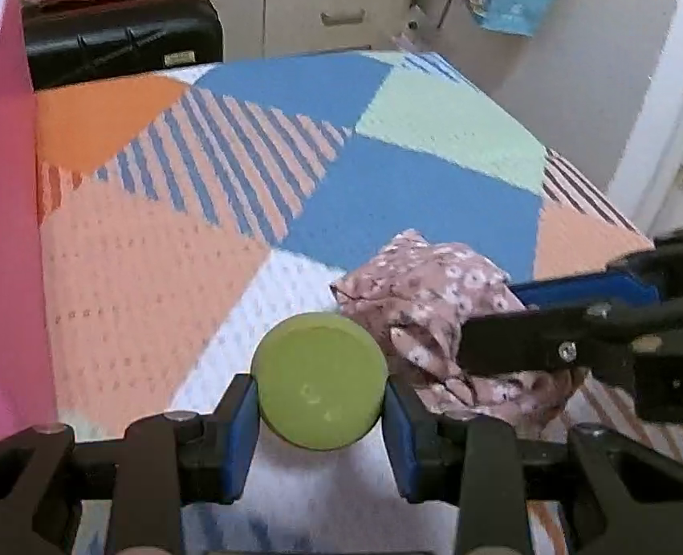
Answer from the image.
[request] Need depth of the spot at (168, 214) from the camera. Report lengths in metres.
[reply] Its depth is about 0.294 metres.
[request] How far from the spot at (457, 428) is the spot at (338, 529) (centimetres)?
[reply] That's roughly 9.9 centimetres.
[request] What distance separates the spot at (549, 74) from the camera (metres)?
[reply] Estimated at 0.898 metres.
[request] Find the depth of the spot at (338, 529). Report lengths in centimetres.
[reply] Looks like 19.0 centimetres.
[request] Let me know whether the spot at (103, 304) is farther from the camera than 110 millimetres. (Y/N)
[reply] Y
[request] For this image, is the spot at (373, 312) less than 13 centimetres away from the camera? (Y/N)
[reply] N
